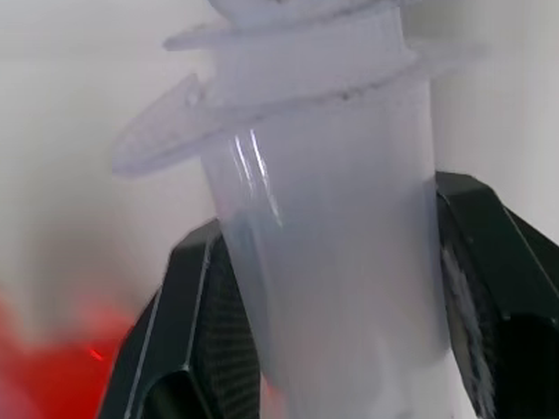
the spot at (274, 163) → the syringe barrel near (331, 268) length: 0.7 in
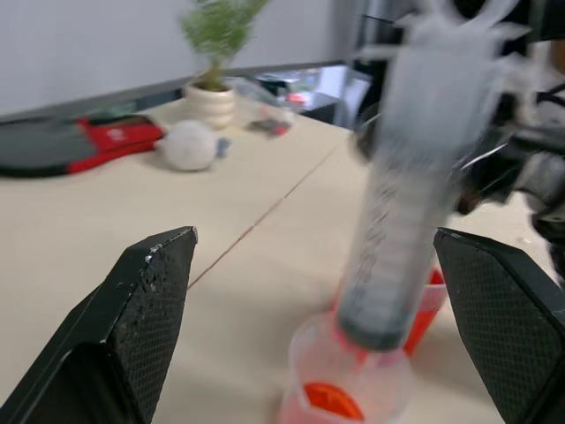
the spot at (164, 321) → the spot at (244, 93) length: 27.9 in
